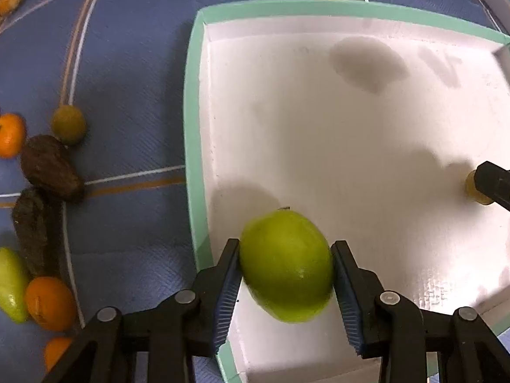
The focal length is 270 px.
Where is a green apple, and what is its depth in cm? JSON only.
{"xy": [285, 263], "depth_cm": 9.3}
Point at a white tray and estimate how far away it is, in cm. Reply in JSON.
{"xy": [191, 112], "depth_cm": 12.4}
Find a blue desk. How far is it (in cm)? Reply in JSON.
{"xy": [138, 76], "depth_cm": 15.3}
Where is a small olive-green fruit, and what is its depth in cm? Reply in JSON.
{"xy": [68, 125], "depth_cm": 12.6}
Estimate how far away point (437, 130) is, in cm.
16.2
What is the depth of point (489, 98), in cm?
17.6
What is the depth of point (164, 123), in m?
0.148
